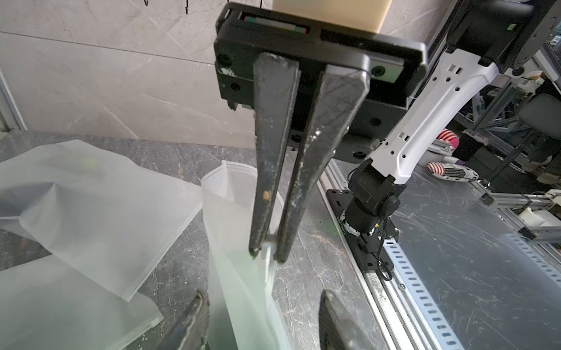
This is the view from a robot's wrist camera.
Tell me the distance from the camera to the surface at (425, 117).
About 373 mm.
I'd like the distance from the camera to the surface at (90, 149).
About 496 mm.
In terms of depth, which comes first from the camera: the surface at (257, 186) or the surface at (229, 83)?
The surface at (257, 186).
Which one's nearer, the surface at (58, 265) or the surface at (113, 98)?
The surface at (58, 265).
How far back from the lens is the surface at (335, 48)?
About 102 mm.
